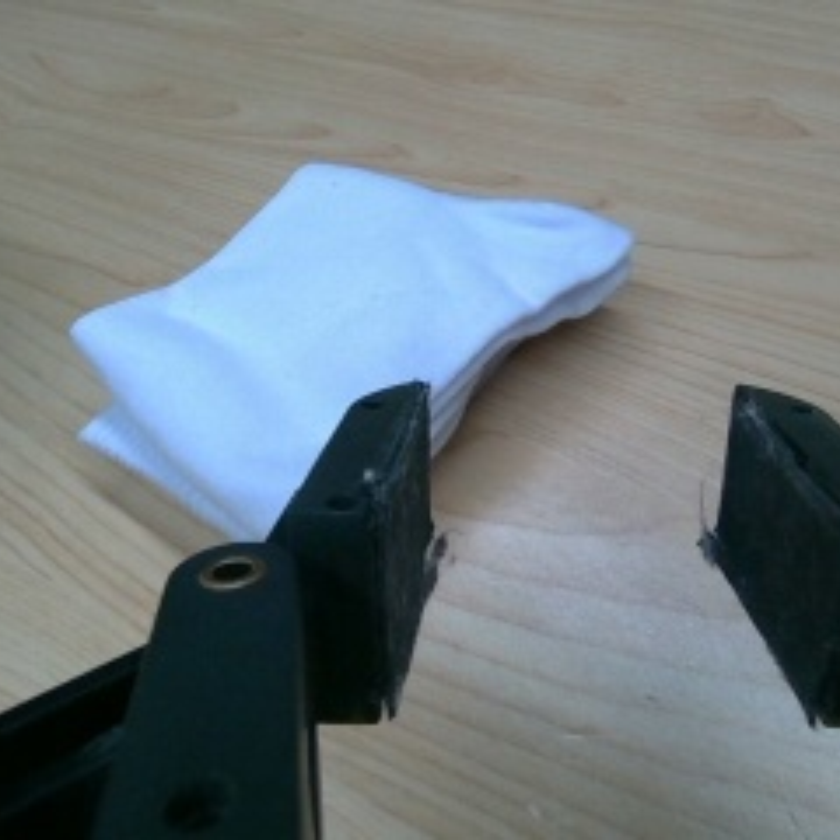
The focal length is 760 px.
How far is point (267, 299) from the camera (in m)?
0.182
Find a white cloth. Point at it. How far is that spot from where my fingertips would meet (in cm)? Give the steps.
Where the fingertips would meet: pixel (576, 464), depth ≈ 11.2 cm
White cloth: pixel (379, 281), depth ≈ 17.6 cm
Forward = object depth - fingertip depth = 17.6 - 11.2 = 6.4 cm
Right of the fingertips ≈ -4.0 cm
Down from the fingertips ≈ -3.8 cm
Straight-line distance = √(forward² + right² + down²) = √(6.4² + (-4.0)² + (-3.8)²) = 8.4 cm
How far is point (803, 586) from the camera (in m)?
0.076
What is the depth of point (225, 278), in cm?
19.0
